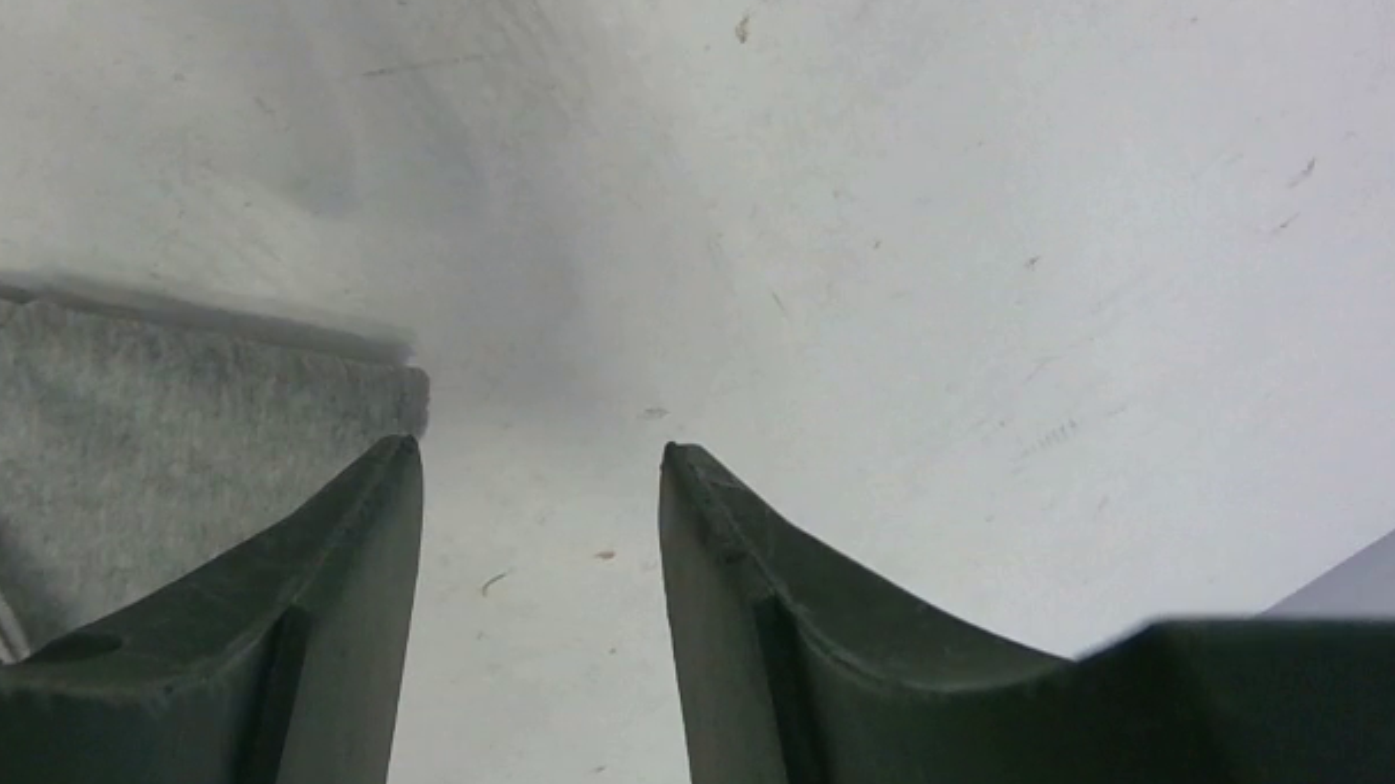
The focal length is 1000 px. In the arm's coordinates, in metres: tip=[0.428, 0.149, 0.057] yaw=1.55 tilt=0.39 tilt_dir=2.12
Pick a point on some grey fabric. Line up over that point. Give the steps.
Grey fabric: at (31, 451)
Going straight down, the gripper lands at: (464, 294)
Gap right in the picture ≈ -0.075 m
Gap up in the picture ≈ -0.009 m
Picture right, in the arm's axes = (cos(yaw), sin(yaw)) = (cos(1.55), sin(1.55)) = (0.021, 1.000)
Picture up, in the arm's axes = (-sin(yaw), cos(yaw)) = (-1.000, 0.021)
Move = gap right × picture right + gap up × picture up = -0.075 × (0.021, 1.000) + (-0.009) × (-1.000, 0.021) = (0.007, -0.075) m
Target = tip + move = (0.428, 0.149) + (0.007, -0.075) = (0.435, 0.074) m
Distance to move = √(0.007² + (-0.075)²) = 0.075 m
Lined up already (within 0.02 m)? 0.075 ≥ 0.02, so no
